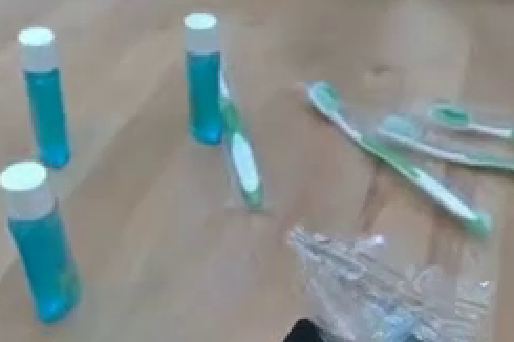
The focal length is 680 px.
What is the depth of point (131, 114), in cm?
51.6
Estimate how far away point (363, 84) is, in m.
0.565
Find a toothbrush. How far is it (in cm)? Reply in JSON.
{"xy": [322, 95], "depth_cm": 52.9}
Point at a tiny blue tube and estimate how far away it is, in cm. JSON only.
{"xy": [43, 74], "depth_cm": 42.1}
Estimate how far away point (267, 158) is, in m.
0.490
